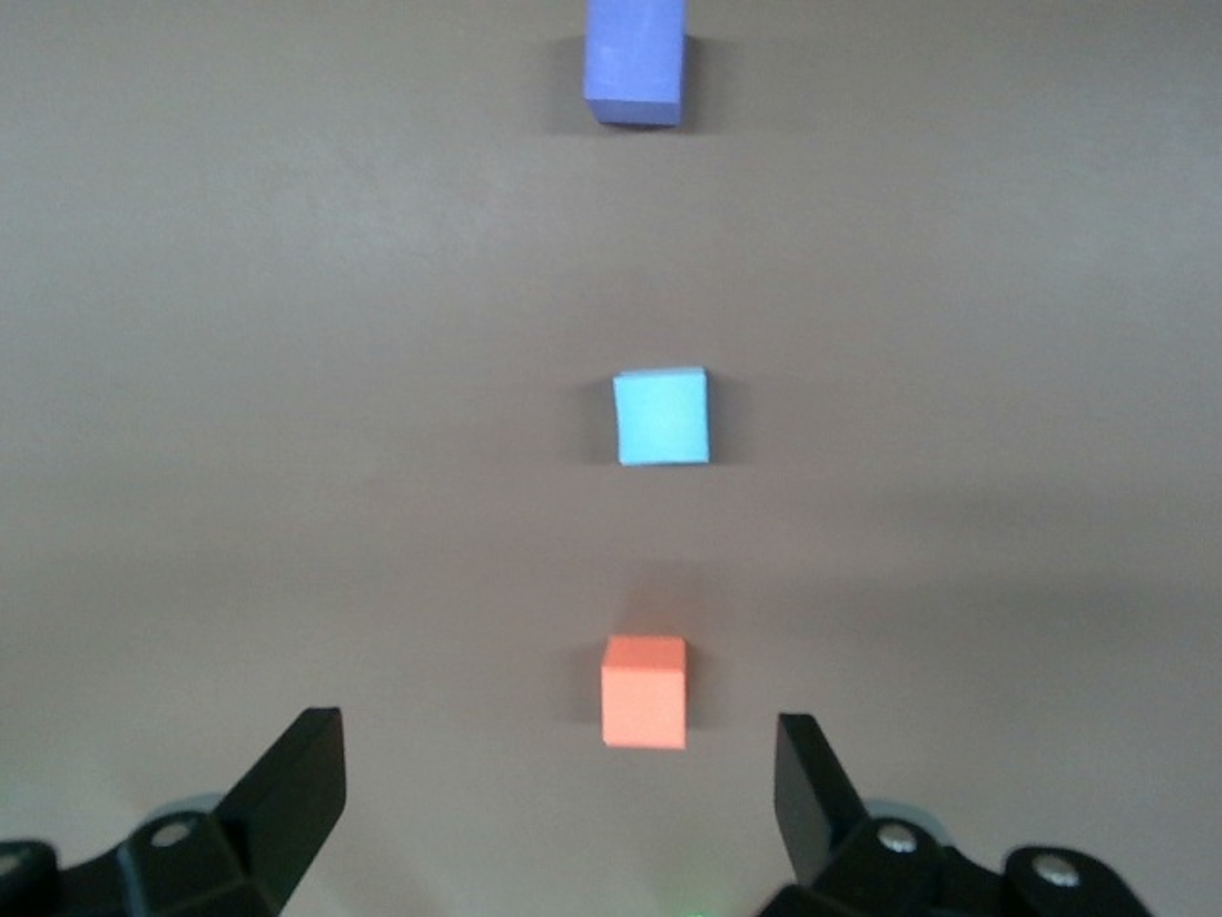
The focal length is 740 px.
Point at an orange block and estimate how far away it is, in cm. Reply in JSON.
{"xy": [642, 667], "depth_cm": 55.5}
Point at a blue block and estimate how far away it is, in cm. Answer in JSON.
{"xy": [634, 37], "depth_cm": 46.1}
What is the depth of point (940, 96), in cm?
49.9
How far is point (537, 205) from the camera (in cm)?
54.0
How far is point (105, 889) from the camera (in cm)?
10.2
